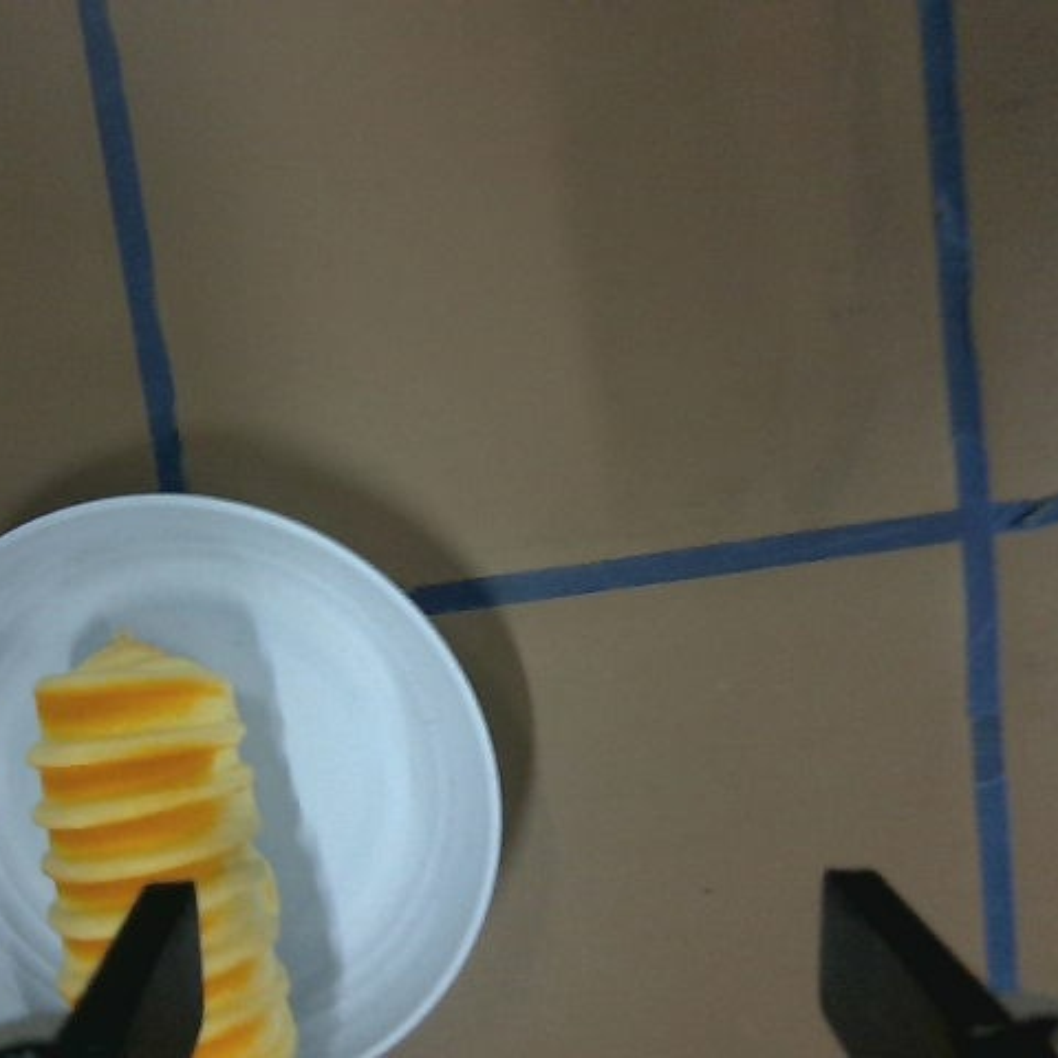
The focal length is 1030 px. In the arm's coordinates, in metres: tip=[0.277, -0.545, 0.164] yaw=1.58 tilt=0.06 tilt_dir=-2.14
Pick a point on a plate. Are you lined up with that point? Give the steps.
Plate: at (366, 748)
Going straight down, the gripper lands at: (492, 666)
Gap right in the image ≈ -0.041 m
Gap up in the image ≈ -0.026 m
Image right, in the arm's axes = (cos(yaw), sin(yaw)) = (cos(1.58), sin(1.58)) = (-0.009, 1.000)
Image up, in the arm's axes = (-sin(yaw), cos(yaw)) = (-1.000, -0.009)
Move = gap right × image right + gap up × image up = -0.041 × (-0.009, 1.000) + (-0.026) × (-1.000, -0.009) = (0.026, -0.041) m
Goal = tip + move = (0.277, -0.545) + (0.026, -0.041) = (0.303, -0.586) m
Length of the move = √(0.026² + (-0.041)²) = 0.049 m
Lined up (within 0.02 m)? 0.049 ≥ 0.02, so no
